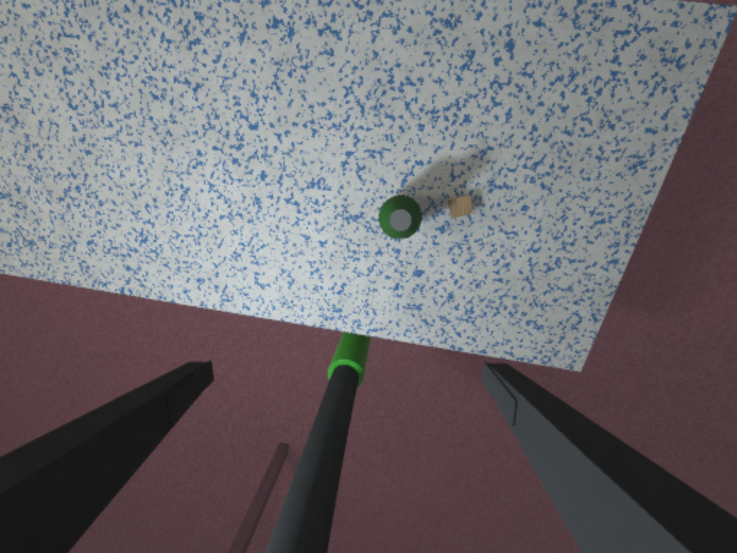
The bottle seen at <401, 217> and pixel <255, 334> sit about 1.517 m from each other.
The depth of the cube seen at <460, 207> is 0.502 m.
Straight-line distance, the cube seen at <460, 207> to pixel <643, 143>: 0.335 m.
